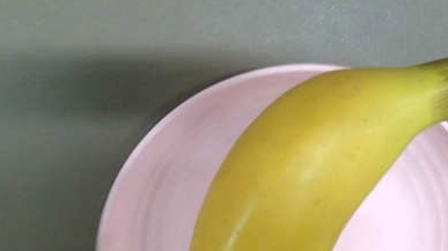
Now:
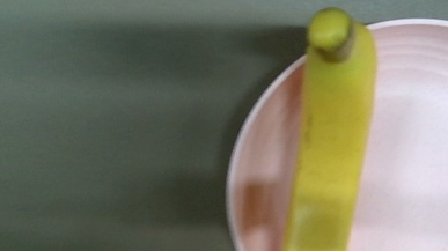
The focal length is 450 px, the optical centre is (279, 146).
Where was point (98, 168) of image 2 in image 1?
out of view
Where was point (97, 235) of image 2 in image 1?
out of view
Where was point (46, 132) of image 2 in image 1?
out of view
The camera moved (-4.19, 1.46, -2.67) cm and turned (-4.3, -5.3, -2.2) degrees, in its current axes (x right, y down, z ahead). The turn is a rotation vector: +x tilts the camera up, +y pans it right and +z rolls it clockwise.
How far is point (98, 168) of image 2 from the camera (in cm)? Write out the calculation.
Match in image 1: out of view, so can't triangulate
Estimated depth ≈ 27.8 cm
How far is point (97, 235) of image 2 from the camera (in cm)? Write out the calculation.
Match in image 1: out of view, so can't triangulate
Estimated depth ≈ 29.0 cm
